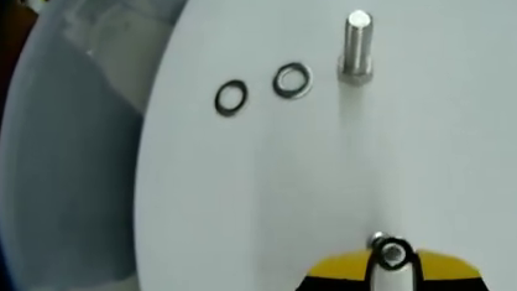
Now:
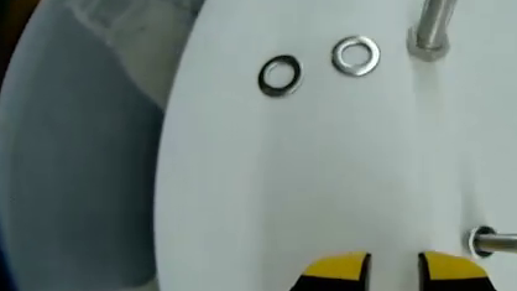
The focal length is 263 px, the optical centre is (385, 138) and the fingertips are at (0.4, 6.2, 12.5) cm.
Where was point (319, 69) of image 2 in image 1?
[263, 92]
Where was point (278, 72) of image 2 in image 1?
[230, 95]
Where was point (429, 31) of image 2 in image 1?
[354, 60]
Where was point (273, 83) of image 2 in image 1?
[226, 104]
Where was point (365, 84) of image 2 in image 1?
[299, 107]
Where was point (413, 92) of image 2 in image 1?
[339, 114]
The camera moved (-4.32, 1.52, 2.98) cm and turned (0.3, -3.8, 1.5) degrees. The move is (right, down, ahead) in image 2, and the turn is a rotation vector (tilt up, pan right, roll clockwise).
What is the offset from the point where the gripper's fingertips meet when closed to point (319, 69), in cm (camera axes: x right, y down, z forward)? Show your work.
In image 1: (263, 92)
Lens distortion: too large to triangulate
Depth ~ 18.0 cm
Right of the camera ~ -4.7 cm
Down from the camera ~ -4.9 cm
Offset = (right, down, depth) - fingertips = (-4.7, -4.9, 18.0) - (0.4, 6.2, 12.5) = (-5.1, -11.1, 5.5) cm
Would the fingertips close on that exact spot? no
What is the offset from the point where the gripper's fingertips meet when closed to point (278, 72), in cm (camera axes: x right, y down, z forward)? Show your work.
In image 1: (230, 95)
Lens distortion: large, but it mostly cancels out here
With the camera's turn undone = (230, 95) rotated by (-0.3, 3.8, -1.5) degrees = (252, 102)
Disparity in y = 102 - 72 = 30 px
Pixels from centre = 102 - 138 = -36 px
Depth = (focal length * move down - pixels from centre * move ahead) / disparity = (263 * 1.52 - (-36) * 2.98) / 30 = (399.76 - (-107.28)) / 30 = 507.04 / 30 = 16.9 cm
Right of the camera ~ -7.5 cm
Down from the camera ~ -4.6 cm
Offset = (right, down, depth) - fingertips = (-7.5, -4.6, 16.9) - (0.4, 6.2, 12.5) = (-7.9, -10.8, 4.4) cm
Would the fingertips close on that exact spot? no
